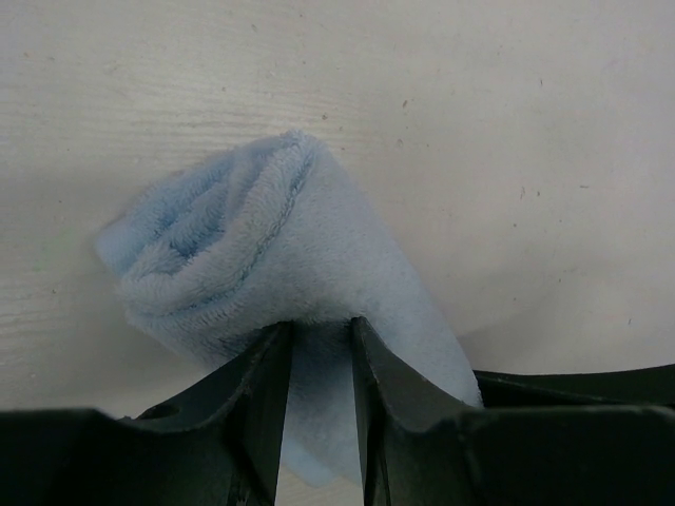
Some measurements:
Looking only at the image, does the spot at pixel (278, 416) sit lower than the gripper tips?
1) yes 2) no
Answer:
1) yes
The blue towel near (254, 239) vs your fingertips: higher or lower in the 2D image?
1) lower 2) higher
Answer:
2) higher
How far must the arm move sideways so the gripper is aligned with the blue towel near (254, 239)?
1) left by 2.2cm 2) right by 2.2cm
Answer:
1) left by 2.2cm
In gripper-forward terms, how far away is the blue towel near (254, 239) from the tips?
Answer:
1.5cm
